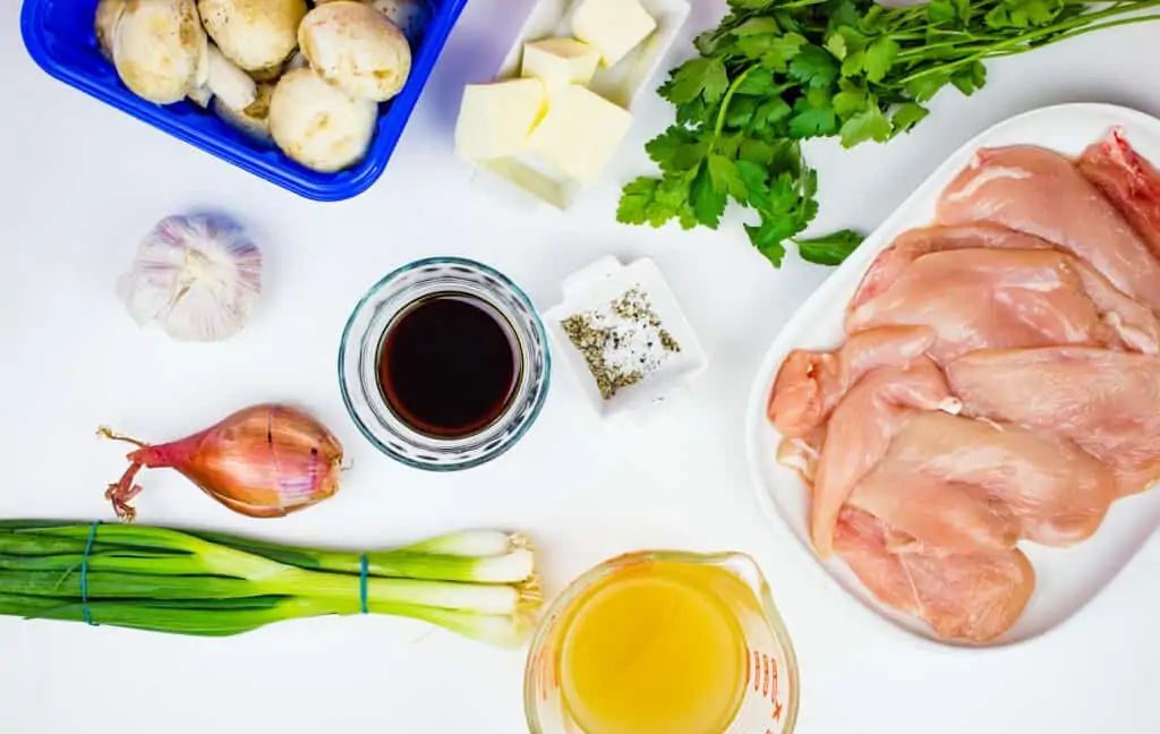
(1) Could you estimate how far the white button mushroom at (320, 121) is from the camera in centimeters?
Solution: ~62.8 cm.
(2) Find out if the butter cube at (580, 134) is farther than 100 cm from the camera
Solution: Nope.
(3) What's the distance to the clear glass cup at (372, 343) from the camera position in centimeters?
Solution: ~68.9 cm.
